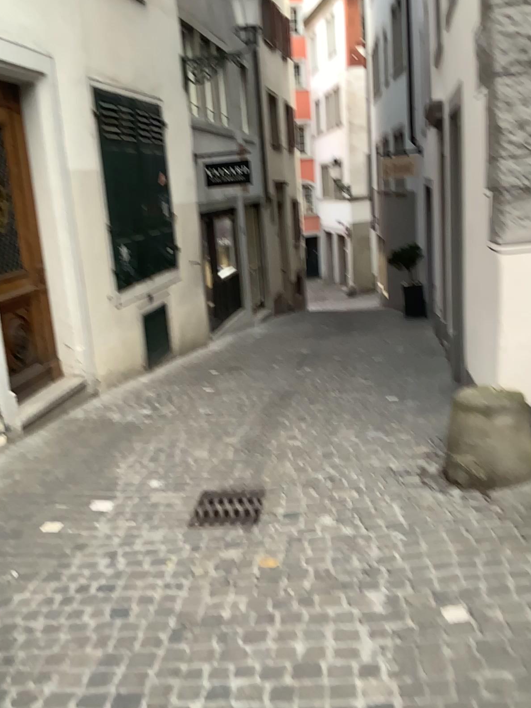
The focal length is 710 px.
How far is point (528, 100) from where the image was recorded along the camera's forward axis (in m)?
3.47

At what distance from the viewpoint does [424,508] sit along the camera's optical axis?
356 centimetres

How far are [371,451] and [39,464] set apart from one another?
85.5 inches

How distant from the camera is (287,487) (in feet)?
13.3

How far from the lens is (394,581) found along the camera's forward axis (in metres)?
2.87

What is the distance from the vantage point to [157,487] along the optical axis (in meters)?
4.22

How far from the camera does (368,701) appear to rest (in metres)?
2.18

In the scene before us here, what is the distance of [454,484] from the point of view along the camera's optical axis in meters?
3.78

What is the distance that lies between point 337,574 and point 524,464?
1.29m

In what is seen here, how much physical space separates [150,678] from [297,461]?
2.20 meters

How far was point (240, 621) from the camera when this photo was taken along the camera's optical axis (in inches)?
107

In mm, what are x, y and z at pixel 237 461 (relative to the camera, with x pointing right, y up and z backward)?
(-181, -693, -4595)

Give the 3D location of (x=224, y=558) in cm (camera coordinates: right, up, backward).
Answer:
(-19, -94, -326)

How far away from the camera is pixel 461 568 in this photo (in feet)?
9.57

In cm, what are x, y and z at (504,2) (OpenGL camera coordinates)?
(114, 167, -339)
